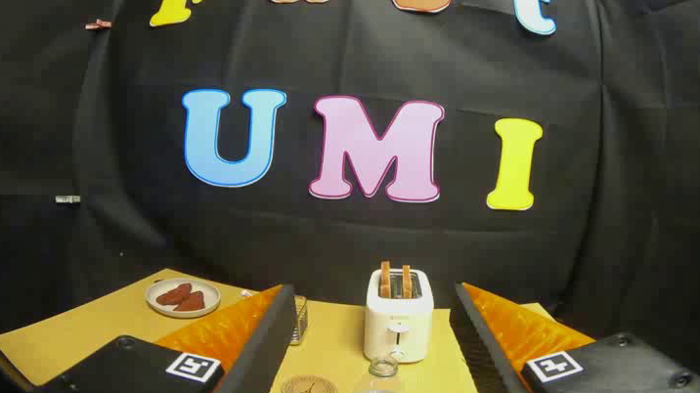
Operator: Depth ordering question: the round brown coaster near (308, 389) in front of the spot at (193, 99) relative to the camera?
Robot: yep
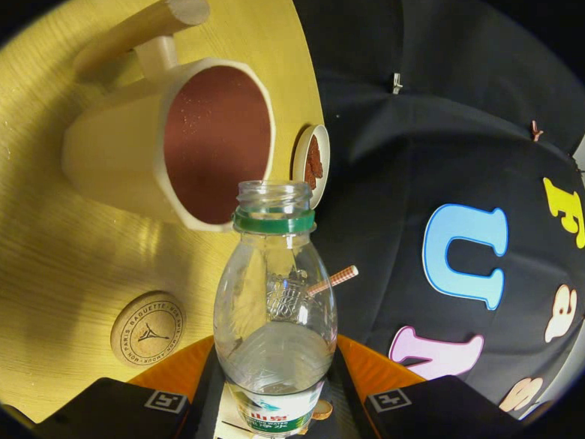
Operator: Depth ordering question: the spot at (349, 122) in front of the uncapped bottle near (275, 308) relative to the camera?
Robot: nope
